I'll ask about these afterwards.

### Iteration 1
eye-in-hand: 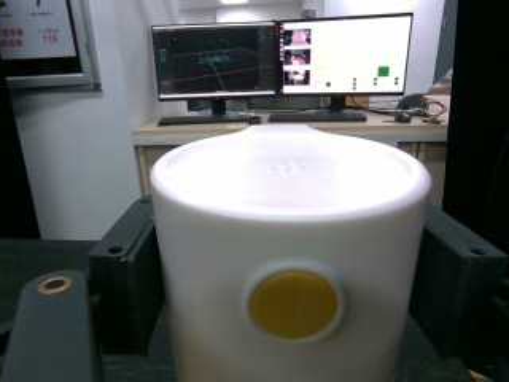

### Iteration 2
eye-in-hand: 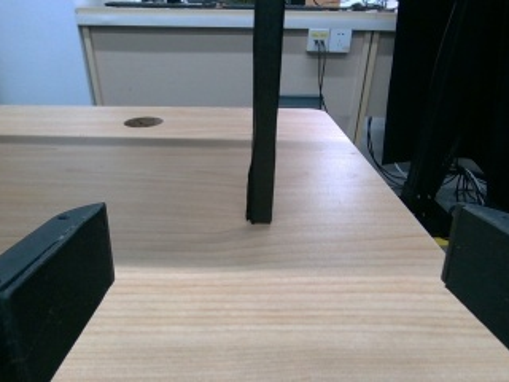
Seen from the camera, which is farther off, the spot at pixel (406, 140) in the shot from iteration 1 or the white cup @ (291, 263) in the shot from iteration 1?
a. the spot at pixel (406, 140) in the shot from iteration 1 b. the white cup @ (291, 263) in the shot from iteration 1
a. the spot at pixel (406, 140) in the shot from iteration 1
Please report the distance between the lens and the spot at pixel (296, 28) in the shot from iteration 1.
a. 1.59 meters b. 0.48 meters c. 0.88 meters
a. 1.59 meters
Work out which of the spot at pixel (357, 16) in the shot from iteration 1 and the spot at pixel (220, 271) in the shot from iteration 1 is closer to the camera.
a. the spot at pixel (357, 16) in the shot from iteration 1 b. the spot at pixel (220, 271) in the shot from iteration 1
b. the spot at pixel (220, 271) in the shot from iteration 1
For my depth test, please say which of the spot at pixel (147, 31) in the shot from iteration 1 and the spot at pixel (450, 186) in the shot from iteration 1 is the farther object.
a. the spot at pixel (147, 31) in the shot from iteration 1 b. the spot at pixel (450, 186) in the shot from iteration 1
a. the spot at pixel (147, 31) in the shot from iteration 1
